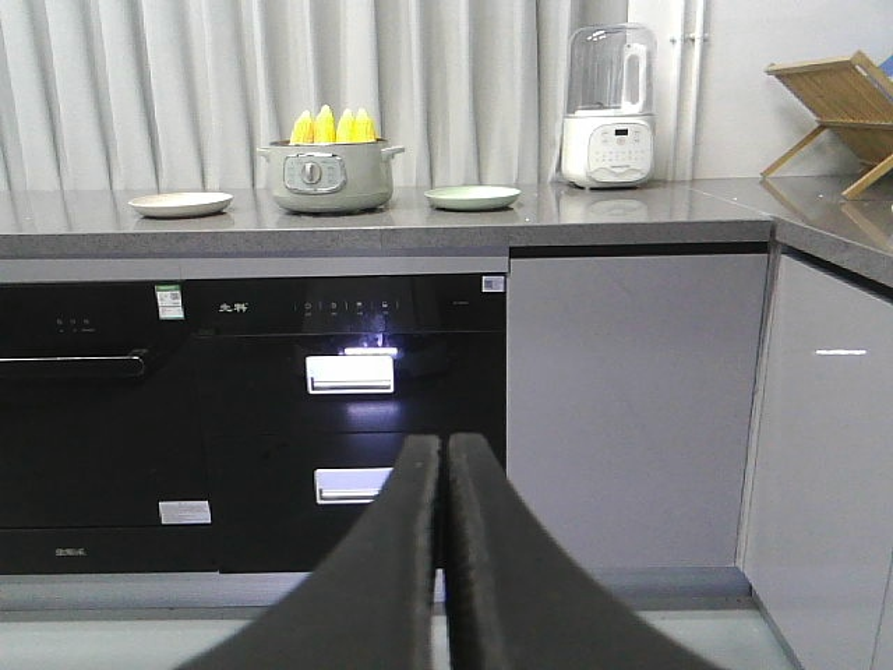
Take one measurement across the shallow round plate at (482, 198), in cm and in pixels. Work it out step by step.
True size ≈ 17.4 cm
Endpoints: (429, 198), (516, 198)
Apparent size = 516 - 429 = 87 px
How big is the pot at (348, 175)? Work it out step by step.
True size ≈ 23.6 cm
Endpoints: (270, 177), (391, 175)
Apparent size = √((391 - 270)² + (177 - 175)²) = 121 px
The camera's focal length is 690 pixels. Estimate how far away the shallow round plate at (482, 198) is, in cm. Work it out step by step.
Depth = focal length × true size / apparent size = 690 × 17.4 / 87 = 138.0 cm
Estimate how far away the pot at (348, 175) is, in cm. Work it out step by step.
Depth = focal length × true size / apparent size = 690 × 23.6 / 121 = 134.6 cm
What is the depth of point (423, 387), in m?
1.310
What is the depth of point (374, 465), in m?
1.361
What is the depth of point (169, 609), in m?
1.468
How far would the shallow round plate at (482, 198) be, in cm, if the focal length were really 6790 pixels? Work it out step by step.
Depth = focal length × true size / apparent size = 6790 × 17.4 / 87 = 1358.0 cm
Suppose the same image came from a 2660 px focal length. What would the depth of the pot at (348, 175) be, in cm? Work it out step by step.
Depth = focal length × true size / apparent size = 2660 × 23.6 / 121 = 518.8 cm
